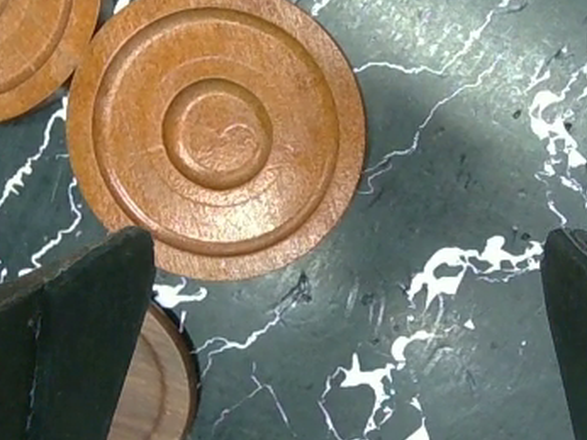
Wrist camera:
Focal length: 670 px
Report the depth value at the ringed coaster located at (216, 128). Answer in cm. Return JSON. Answer: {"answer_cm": 24.9}
Could you figure out which of point (136, 313) and point (550, 24) is farther away? Return JSON. Answer: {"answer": "point (550, 24)"}
Which one is more distant from the lens: point (100, 287) or point (375, 155)? Return JSON. Answer: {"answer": "point (375, 155)"}
the depth at point (392, 226)? Answer in cm. Return JSON. Answer: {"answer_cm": 25.3}
Tell me how far into the scene point (65, 99) sits, measured from the camera. Answer in cm. Return JSON. Answer: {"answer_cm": 26.3}
From where this photo was taken, how far away is point (462, 379)? Answer in cm. Return JSON. Answer: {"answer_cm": 26.0}
